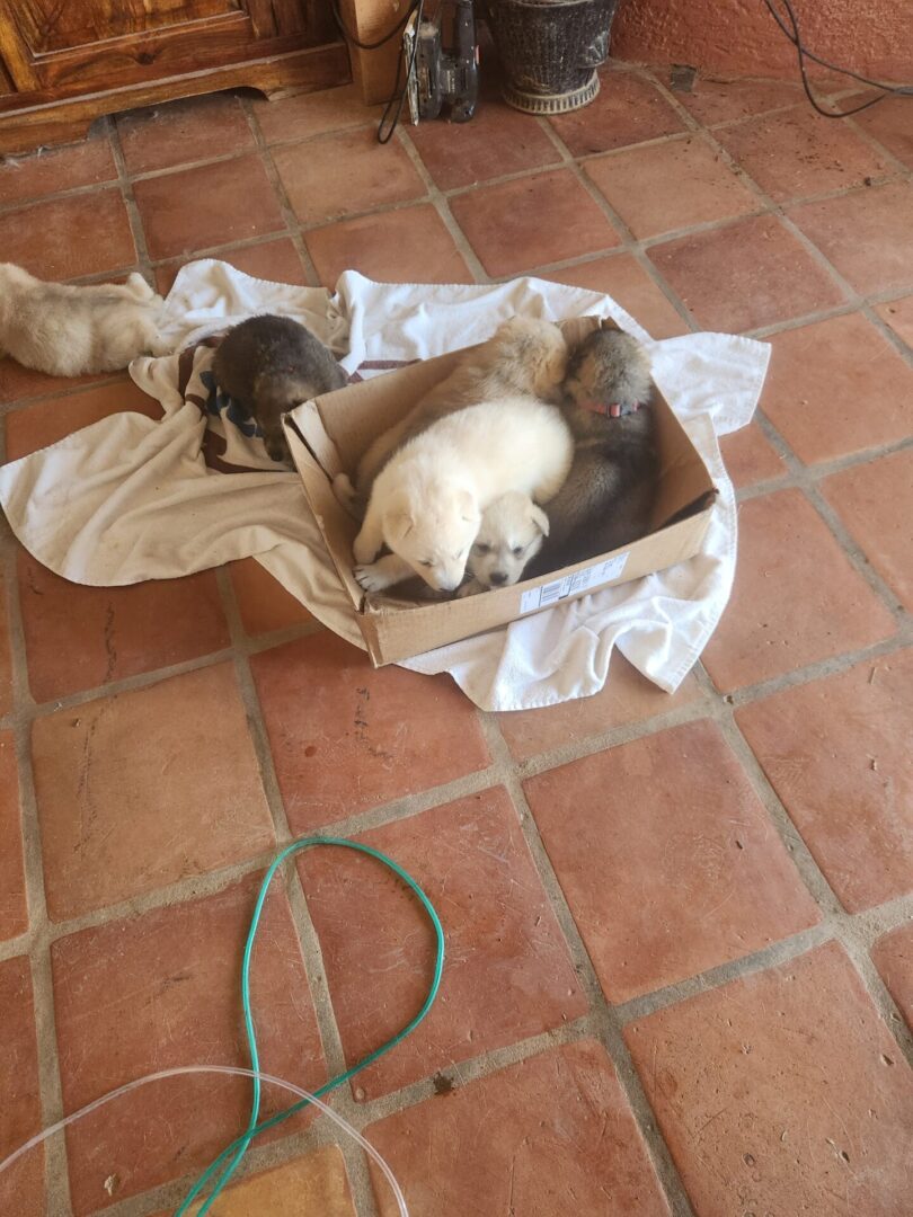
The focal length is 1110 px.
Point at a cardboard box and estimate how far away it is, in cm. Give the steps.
Pixel: (451, 621)
Opposite edges: (304, 489), (702, 536)
Apparent size = sqrt((702 - 304)**2 + (536 - 489)**2) = 401 px
True size ~ 55.0 cm
Distance = focal length * true size / apparent size = 1110 * 55.0 / 401 = 152.2 cm
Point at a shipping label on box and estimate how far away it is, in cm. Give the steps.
Pixel: (574, 583)
Opposite edges: (520, 606), (627, 559)
Apparent size = sqrt((627 - 520)**2 + (606 - 559)**2) = 117 px
True size ~ 15.6 cm
Distance = focal length * true size / apparent size = 1110 * 15.6 / 117 = 148.0 cm
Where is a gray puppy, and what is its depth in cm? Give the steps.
Pixel: (604, 452)
Opposite edges: (582, 561), (621, 330)
Apparent size = sqrt((621 - 582)**2 + (561 - 330)**2) = 234 px
True size ~ 33.3 cm
Distance = focal length * true size / apparent size = 1110 * 33.3 / 234 = 158.0 cm
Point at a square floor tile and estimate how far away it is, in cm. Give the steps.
Pixel: (477, 932)
Opposite edges: (431, 1074), (448, 804)
Apparent size = sqrt((448 - 431)**2 + (1074 - 804)**2) = 271 px
True size ~ 33.2 cm
Distance = focal length * true size / apparent size = 1110 * 33.2 / 271 = 136.0 cm
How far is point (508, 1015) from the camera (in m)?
1.31
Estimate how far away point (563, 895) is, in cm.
138.6
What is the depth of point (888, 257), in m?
2.01
